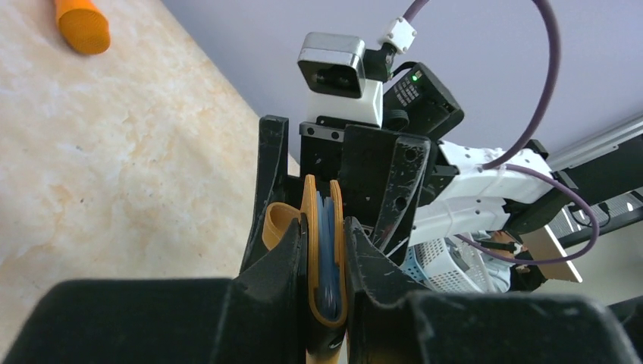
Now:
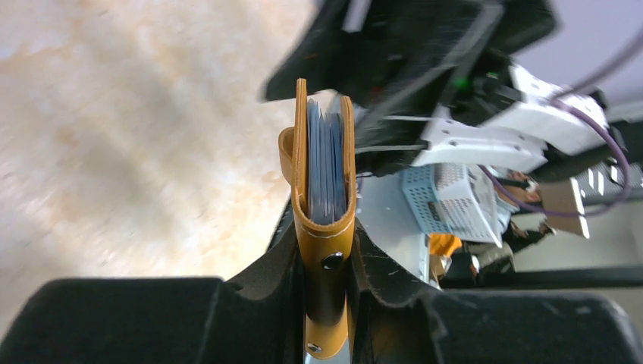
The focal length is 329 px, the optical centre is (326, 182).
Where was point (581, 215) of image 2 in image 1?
[567, 259]
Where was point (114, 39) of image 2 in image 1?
[92, 220]
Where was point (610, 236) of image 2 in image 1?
[619, 266]
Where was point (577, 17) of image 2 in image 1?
[492, 97]
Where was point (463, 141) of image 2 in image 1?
[423, 222]
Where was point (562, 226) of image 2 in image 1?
[554, 274]
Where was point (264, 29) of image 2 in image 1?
[227, 167]
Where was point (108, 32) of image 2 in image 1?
[86, 216]
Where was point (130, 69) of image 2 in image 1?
[108, 241]
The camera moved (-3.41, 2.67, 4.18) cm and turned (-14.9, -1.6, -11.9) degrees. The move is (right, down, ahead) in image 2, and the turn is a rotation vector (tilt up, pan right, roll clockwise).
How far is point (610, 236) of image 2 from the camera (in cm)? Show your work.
Match in image 1: (619, 266)
Lens distortion: small
Without the rotation = (619, 266) rotated by (14.9, 1.6, 11.9) degrees = (605, 237)
Shift in x = 605 − 610 = -5 px, too small to triangulate
Depth by eye ≈ 381.2 cm
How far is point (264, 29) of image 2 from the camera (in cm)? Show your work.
Match in image 1: (227, 167)
Lens distortion: small
Without the rotation = (227, 167) rotated by (14.9, 1.6, 11.9) degrees = (246, 59)
Shift in y = 59 − 29 = 30 px
Pixels from centre = 59 − 182 = -123 px
Depth = (focal length × move down − pixels from centre × move ahead) ÷ shift = (329 × 2.67 − (-123) × 4.18) ÷ 30 = (878.43 − (-514.14)) ÷ 30 = 1392.57 ÷ 30 = 46.4 cm
